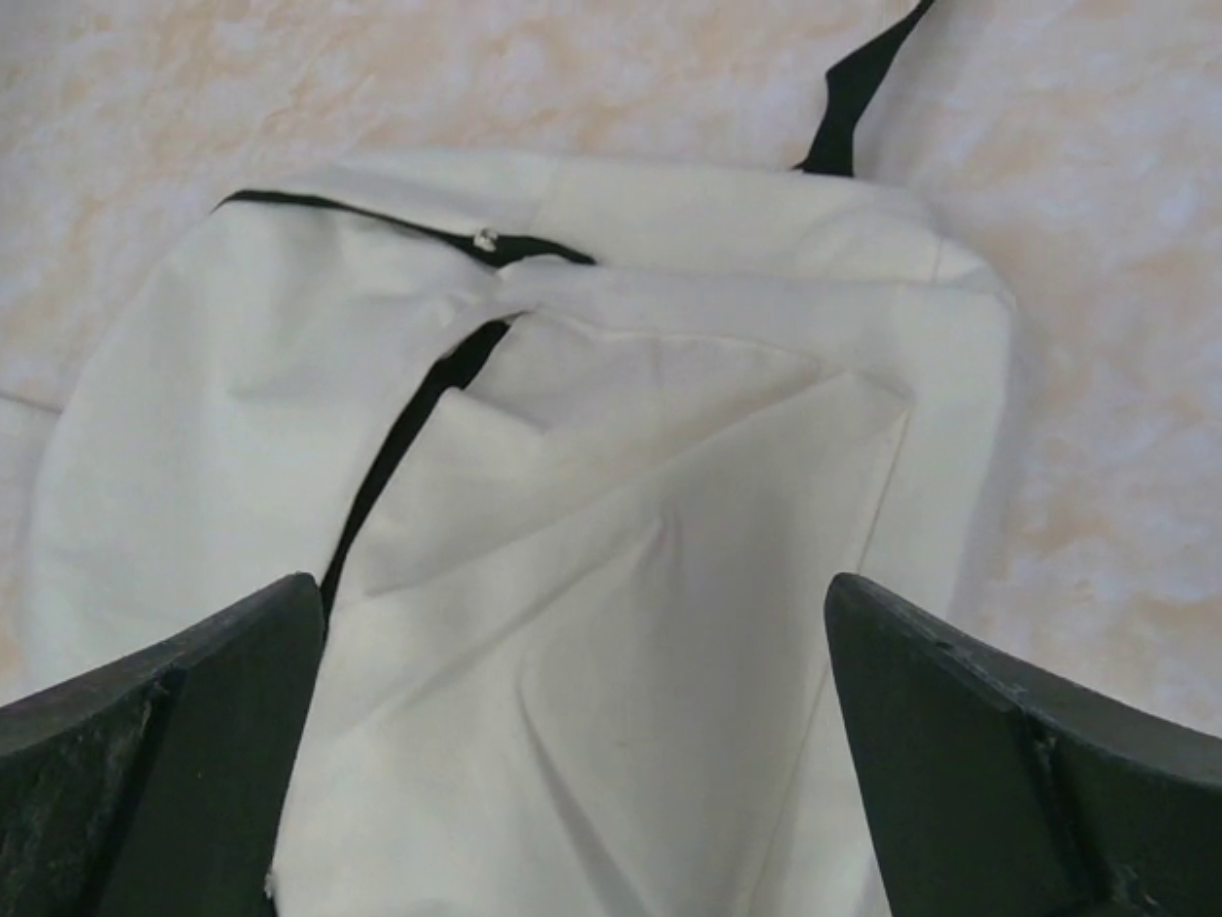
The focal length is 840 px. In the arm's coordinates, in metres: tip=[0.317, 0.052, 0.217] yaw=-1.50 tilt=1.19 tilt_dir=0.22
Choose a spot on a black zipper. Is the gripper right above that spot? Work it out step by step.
Black zipper: at (495, 248)
Where the gripper would land: (716, 648)
Error right in the image ~ -0.091 m
Error up in the image ~ 0.168 m
Image right, in the arm's axes = (cos(yaw), sin(yaw)) = (cos(-1.50), sin(-1.50)) = (0.071, -0.997)
Image up, in the arm's axes = (-sin(yaw), cos(yaw)) = (0.997, 0.071)
Move = error right * image right + error up * image up = -0.091 * (0.071, -0.997) + 0.168 * (0.997, 0.071) = (0.161, 0.103) m
Target = tip + move = (0.317, 0.052) + (0.161, 0.103) = (0.478, 0.155) m
Distance to move = sqrt(0.161**2 + 0.103**2) = 0.191 m
Lined up (within 0.02 m)? 0.191 >= 0.02, so no
